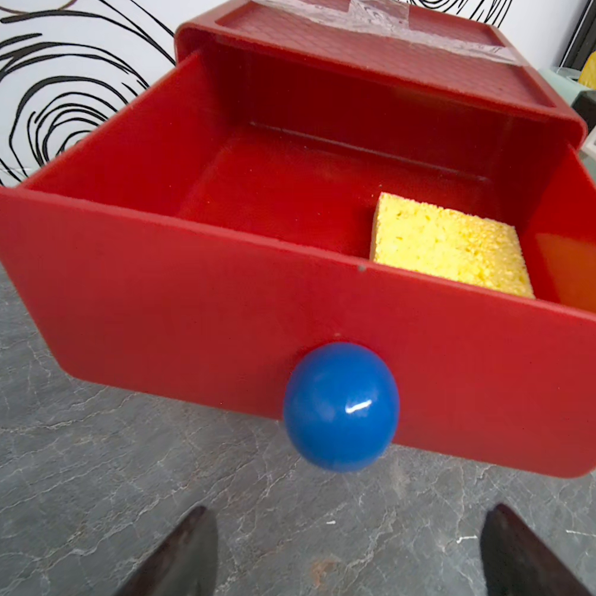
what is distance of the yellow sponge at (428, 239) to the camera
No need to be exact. about 19 cm
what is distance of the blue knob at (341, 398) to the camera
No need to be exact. about 9 cm
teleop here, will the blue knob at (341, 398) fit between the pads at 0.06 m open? yep
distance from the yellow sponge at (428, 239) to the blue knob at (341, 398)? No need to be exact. about 12 cm
